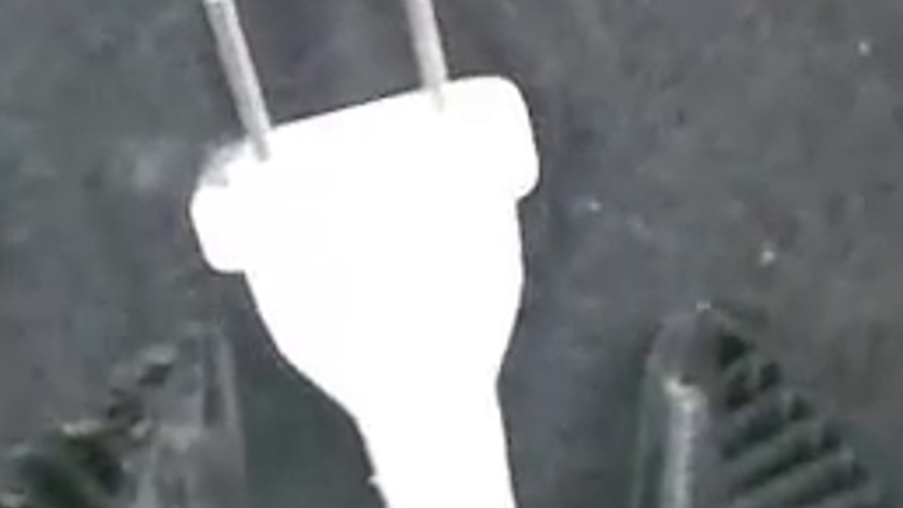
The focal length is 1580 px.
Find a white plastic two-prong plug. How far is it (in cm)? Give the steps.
Pixel: (369, 222)
Opposite edges: (202, 242), (520, 261)
Size in pixels = sqrt((520 - 202)^2 + (261 - 242)^2) = 319 px
Physical size: about 2.4 cm
Distance = focal length * physical size / size in pixels = 1580 * 2.4 / 319 = 11.9 cm
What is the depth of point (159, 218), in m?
0.12
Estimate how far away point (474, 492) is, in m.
0.12
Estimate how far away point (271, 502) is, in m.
0.13
